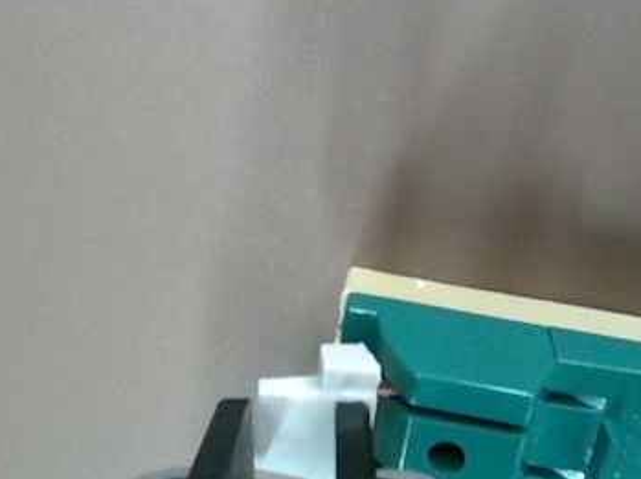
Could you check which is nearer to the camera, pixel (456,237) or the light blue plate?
I'd need a view that shows the light blue plate, and this one doesn't.
